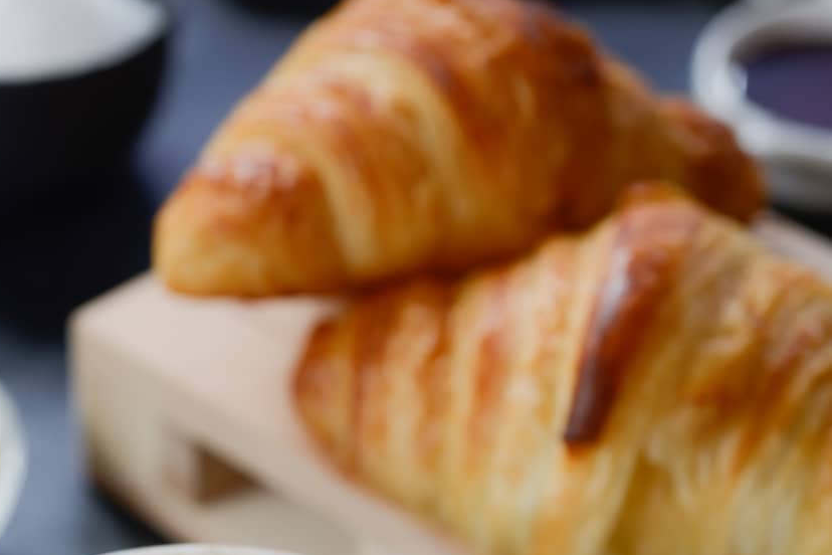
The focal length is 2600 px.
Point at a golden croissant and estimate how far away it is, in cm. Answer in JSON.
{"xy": [429, 148], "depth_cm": 53.2}
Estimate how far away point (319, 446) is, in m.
0.538
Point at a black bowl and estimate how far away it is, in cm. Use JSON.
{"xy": [30, 108], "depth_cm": 63.4}
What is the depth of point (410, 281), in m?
0.540
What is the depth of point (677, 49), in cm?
76.1
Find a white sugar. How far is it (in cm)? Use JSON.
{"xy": [17, 11], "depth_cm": 64.1}
